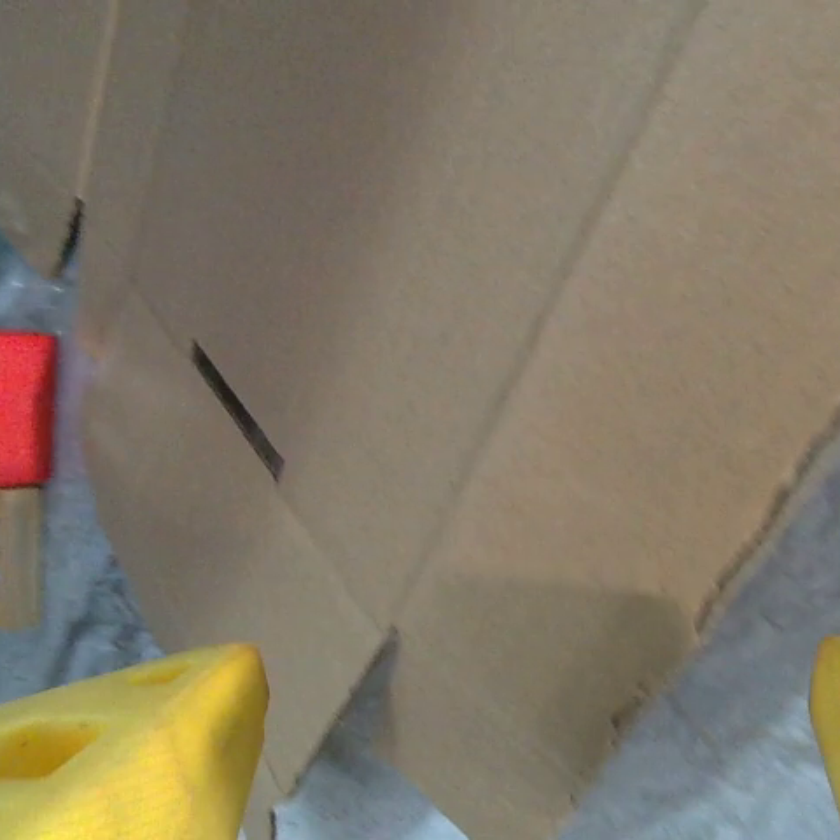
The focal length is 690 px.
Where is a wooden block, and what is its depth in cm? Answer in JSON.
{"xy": [4, 515], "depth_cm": 27.6}
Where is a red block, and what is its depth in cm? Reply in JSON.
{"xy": [4, 366], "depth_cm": 26.1}
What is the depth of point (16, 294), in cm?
29.4
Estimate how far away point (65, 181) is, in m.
0.268
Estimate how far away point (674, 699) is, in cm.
14.3
